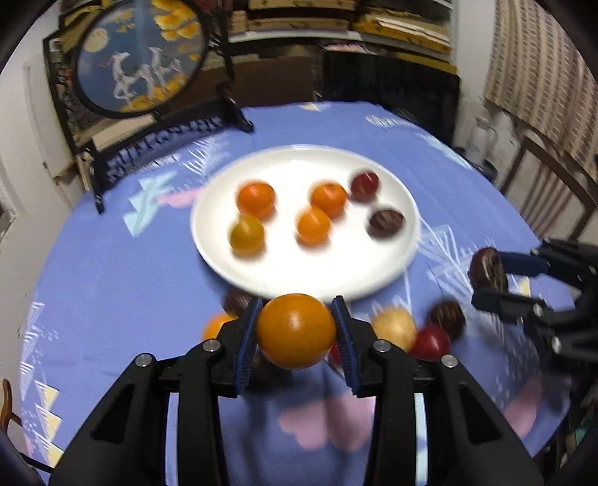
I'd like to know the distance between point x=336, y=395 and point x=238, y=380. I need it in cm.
About 11.9cm.
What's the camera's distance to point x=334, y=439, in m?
About 0.121m.
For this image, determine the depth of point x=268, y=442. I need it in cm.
About 12.1cm.
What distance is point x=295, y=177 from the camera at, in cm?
About 32.2cm.
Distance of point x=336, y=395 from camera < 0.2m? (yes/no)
Yes.
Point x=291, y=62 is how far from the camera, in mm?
About 902mm.
